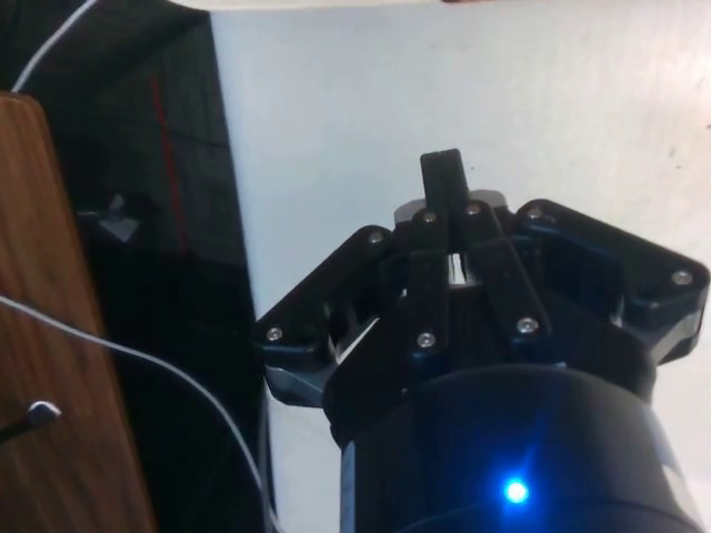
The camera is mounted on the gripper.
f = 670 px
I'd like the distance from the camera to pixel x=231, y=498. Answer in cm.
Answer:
roughly 120.7 cm
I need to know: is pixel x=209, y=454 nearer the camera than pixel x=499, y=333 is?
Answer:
nope
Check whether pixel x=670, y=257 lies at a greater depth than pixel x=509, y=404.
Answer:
yep
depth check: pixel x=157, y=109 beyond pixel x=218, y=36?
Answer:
yep
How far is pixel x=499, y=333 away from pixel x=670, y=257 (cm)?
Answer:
roughly 4.9 cm
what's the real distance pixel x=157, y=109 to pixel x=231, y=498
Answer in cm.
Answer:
roughly 80.1 cm
